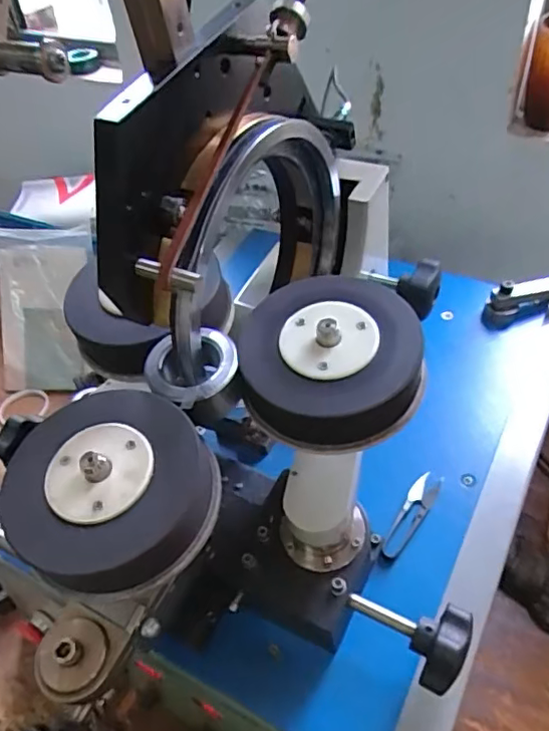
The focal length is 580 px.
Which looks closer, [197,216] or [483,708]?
[197,216]

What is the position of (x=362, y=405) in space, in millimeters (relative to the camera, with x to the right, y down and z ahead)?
(59, 27, 385)

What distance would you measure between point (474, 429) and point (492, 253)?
17.11 inches

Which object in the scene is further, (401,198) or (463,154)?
(401,198)

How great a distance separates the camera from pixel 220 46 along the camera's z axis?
0.405 meters

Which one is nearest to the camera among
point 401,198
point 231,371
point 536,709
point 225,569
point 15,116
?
point 231,371

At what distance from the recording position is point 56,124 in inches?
46.19

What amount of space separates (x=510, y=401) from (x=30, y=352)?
0.776 meters

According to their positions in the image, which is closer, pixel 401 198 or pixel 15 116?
pixel 401 198

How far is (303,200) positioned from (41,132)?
90.0 centimetres

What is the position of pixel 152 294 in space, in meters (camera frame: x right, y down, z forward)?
(-0.085, -0.049, 0.402)

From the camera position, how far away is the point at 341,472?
0.459 m

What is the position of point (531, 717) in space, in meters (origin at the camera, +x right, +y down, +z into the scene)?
(0.280, 0.384, 0.623)

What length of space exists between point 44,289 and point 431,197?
2.161 feet

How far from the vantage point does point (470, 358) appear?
0.689 metres

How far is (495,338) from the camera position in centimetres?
70.9

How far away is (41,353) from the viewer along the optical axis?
3.252ft

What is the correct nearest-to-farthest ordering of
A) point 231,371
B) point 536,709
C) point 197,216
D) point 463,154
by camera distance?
point 197,216
point 231,371
point 536,709
point 463,154

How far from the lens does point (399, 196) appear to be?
938mm

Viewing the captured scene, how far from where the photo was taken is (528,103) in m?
0.810

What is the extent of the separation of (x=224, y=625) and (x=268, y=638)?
42mm

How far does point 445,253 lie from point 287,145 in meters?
0.582

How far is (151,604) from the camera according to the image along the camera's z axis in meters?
0.419
